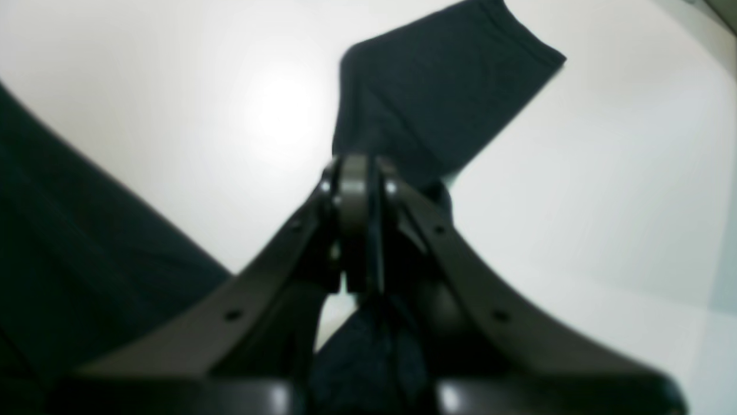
What's the extra depth of the spot at column 573, row 133 beyond the spot at column 198, row 97?
a. 10 cm
b. 6 cm
c. 3 cm
d. 18 cm
b
Depth order question: does the spot at column 231, row 290 come after the spot at column 77, row 308 going away from the camera?
a. Yes
b. No
b
Find the depth of the spot at column 206, row 227.
a. 19 cm
b. 35 cm
c. 64 cm
d. 115 cm
a
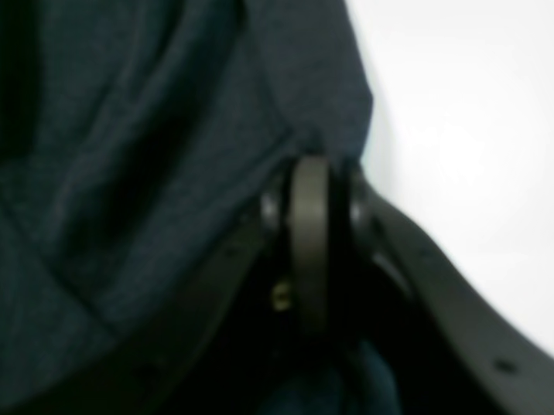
Depth order question: does the spot at column 381, row 247 come after the spot at column 415, row 192 going away from the camera?
a. No
b. Yes
a
Find the depth of the spot at column 542, row 62.
a. 11 cm
b. 5 cm
a
